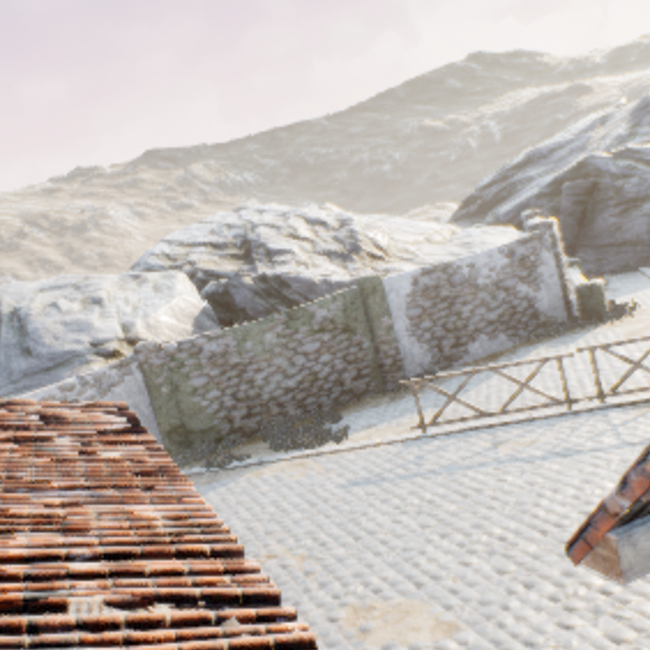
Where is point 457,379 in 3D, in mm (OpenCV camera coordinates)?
(3419, 1476, 20177)

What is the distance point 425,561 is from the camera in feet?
34.6

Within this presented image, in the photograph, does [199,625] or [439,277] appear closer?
[199,625]

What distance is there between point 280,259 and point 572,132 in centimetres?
2062

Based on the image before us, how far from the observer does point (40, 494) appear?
5.42 metres

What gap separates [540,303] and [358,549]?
13.3 metres

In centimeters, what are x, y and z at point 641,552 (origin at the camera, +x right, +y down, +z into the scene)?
(147, 108, 366)

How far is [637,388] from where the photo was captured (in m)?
15.0

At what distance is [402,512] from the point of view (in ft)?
40.7

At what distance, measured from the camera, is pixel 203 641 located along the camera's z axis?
323 cm

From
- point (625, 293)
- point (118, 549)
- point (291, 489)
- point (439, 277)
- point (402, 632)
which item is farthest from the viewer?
point (625, 293)

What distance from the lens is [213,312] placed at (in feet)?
75.4

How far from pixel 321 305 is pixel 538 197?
17.8m

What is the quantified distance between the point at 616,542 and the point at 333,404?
16823 millimetres

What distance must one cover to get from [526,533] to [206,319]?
13.9m

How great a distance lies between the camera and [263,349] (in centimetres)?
1957

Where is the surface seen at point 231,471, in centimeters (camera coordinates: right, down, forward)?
(-223, 342, 1693)

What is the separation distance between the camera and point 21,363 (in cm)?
1912

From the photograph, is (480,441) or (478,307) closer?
(480,441)

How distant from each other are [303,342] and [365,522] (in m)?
8.22

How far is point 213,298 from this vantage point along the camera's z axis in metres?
24.4

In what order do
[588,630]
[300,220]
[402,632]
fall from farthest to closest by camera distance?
[300,220] → [402,632] → [588,630]
